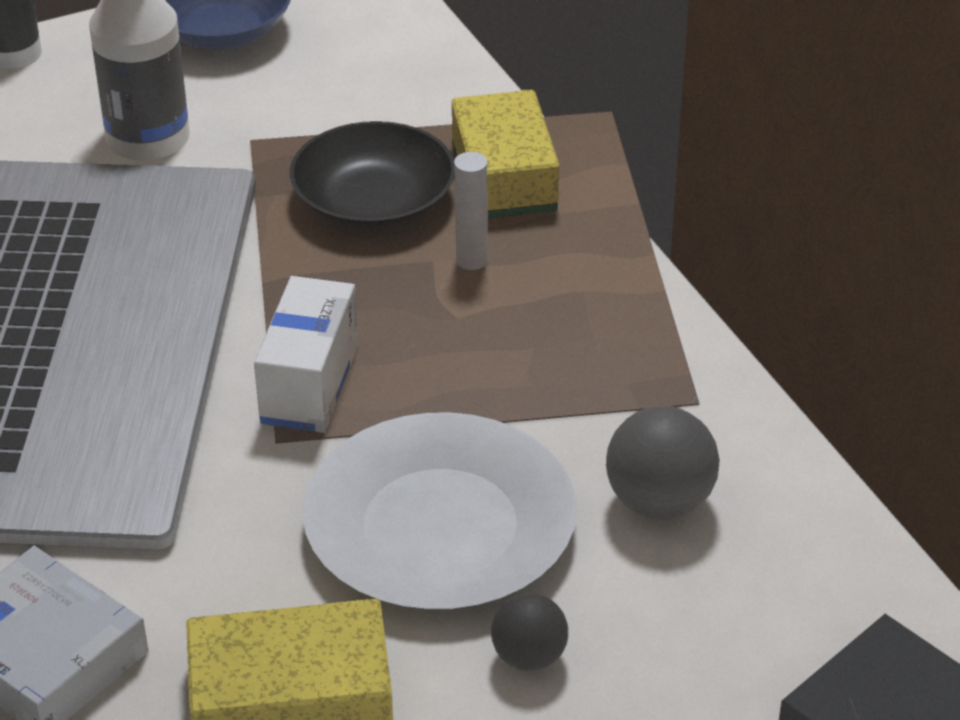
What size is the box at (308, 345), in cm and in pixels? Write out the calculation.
Actual size ≈ 9.8 cm
Endpoints: (279, 425), (332, 281)
Size in pixels = √((332 - 279)² + (425 - 281)²) = 153 px
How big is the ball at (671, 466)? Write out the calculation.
Actual size ≈ 6.5 cm
Endpoints: (612, 437), (713, 487)
Size in pixels = √((713 - 612)² + (487 - 437)²) = 113 px
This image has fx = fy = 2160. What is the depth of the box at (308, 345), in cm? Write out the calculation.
Distance = focal length × actual size / size in pixels = 2160 × 9.8 / 153 = 138.4 cm
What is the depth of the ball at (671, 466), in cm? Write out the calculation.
Distance = focal length × actual size / size in pixels = 2160 × 6.5 / 113 = 124.2 cm
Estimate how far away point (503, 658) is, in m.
1.179
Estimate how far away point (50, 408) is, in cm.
133.5
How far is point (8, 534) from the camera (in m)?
1.259
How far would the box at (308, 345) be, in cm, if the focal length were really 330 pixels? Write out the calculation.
Distance = focal length × actual size / size in pixels = 330 × 9.8 / 153 = 21.1 cm
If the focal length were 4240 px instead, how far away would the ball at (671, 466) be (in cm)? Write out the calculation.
Distance = focal length × actual size / size in pixels = 4240 × 6.5 / 113 = 243.9 cm
